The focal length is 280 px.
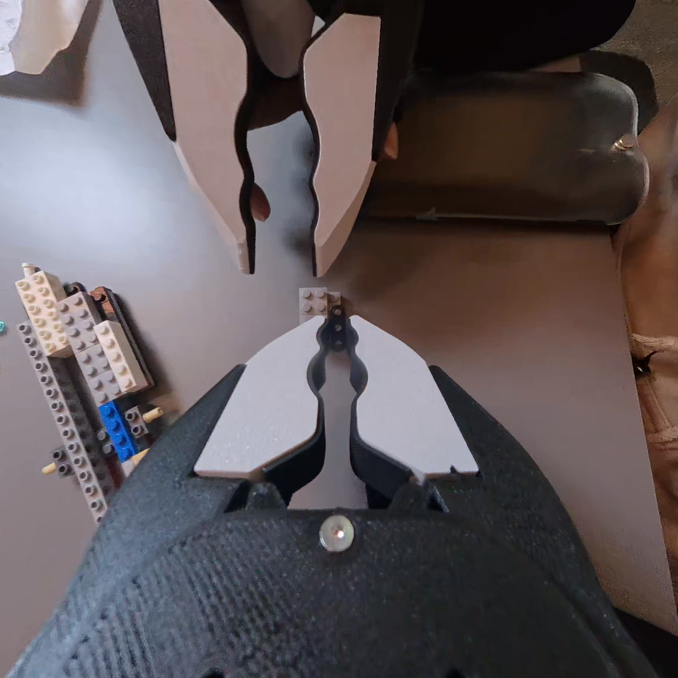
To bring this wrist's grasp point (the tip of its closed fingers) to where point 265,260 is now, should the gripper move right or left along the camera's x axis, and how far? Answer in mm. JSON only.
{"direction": "left", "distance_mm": 47}

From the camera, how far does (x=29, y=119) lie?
0.630 ft

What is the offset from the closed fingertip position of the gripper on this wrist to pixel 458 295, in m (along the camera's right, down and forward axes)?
(0.078, -0.020, 0.040)

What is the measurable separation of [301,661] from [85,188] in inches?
10.28

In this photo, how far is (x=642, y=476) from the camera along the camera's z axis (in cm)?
17.0

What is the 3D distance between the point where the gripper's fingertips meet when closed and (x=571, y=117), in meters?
0.216

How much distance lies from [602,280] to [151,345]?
292 millimetres

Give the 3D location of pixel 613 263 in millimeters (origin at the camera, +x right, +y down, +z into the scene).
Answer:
(183, -50, 190)

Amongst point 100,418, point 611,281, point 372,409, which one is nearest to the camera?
point 372,409

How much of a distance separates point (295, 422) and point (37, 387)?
189mm

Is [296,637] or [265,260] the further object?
[265,260]

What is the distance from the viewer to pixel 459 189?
0.183 meters

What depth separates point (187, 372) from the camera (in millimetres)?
171

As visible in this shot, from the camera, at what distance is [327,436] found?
16.8cm

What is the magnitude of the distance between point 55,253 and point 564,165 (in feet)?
1.088

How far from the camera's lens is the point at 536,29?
0.197m

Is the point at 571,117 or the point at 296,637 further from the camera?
the point at 571,117

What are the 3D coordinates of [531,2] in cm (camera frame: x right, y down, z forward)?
(13.0, -22.7, 19.2)

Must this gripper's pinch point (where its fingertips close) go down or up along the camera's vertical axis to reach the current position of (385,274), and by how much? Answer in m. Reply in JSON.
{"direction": "up", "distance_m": 0.033}

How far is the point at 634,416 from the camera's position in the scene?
0.575 ft

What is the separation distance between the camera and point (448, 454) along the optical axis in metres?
0.068

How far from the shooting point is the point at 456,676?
0.038 meters

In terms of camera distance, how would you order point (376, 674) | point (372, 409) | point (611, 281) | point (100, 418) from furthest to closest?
point (611, 281)
point (100, 418)
point (372, 409)
point (376, 674)

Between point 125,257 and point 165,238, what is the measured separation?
27 millimetres

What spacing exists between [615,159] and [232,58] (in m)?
0.238

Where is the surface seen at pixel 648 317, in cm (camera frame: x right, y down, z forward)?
(19.3, -1.4, 17.7)

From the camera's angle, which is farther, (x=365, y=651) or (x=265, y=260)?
(x=265, y=260)
